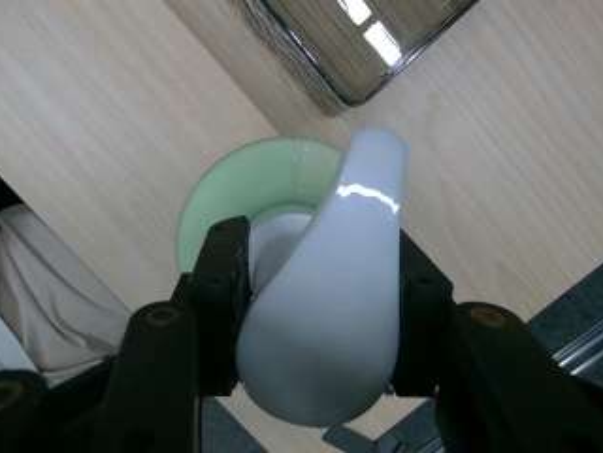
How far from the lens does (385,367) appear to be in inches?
3.21

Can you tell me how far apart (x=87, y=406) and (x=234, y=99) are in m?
0.27

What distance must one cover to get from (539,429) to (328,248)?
45 mm

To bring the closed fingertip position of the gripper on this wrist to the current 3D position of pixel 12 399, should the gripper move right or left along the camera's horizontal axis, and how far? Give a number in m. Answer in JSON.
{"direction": "left", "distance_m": 0.039}

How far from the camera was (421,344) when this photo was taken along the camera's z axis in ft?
0.27

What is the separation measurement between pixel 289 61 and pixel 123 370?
0.860 feet

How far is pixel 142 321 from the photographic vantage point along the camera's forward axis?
0.07 meters

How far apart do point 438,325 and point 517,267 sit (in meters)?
0.31

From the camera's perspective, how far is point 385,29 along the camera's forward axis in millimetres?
308

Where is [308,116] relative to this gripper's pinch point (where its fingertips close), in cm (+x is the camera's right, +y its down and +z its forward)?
(0.5, -9.0, 19.9)

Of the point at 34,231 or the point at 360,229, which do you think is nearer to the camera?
the point at 360,229

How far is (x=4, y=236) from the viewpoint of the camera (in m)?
0.36

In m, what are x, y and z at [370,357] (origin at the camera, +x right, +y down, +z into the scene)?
(0.013, 0.025, 0.081)

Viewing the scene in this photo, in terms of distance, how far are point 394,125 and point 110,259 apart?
24.6 centimetres

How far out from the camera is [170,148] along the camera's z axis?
1.001 ft

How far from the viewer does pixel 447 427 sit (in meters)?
0.07

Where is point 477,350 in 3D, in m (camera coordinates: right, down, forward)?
(0.027, 0.019, 0.065)

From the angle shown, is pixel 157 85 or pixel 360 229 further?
pixel 157 85

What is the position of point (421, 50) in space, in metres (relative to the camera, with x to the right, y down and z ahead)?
(0.069, -0.102, 0.243)

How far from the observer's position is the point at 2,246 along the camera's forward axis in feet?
1.17

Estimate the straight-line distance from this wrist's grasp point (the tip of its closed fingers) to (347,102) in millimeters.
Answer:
151

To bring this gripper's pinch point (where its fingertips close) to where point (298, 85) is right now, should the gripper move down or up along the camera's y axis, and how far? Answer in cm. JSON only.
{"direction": "up", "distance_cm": 11.2}

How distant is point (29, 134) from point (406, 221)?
0.30 metres

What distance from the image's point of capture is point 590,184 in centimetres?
34.3

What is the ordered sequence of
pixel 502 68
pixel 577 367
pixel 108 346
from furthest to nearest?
pixel 577 367
pixel 108 346
pixel 502 68

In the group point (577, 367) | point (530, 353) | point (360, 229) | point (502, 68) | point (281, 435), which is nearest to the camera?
point (530, 353)
